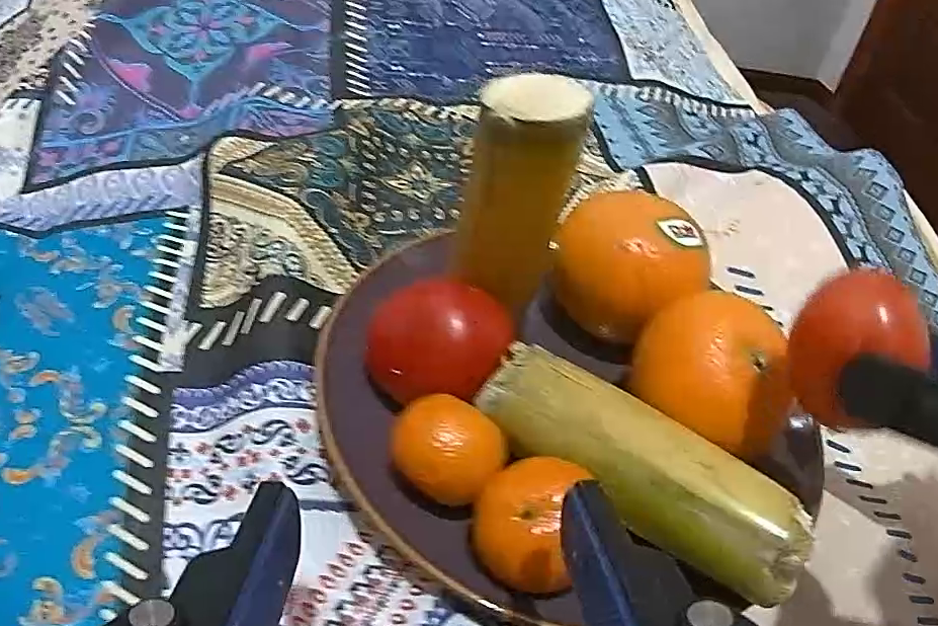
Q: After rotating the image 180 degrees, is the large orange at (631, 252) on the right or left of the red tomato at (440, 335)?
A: left
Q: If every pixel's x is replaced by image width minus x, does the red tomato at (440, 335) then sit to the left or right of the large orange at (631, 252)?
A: right
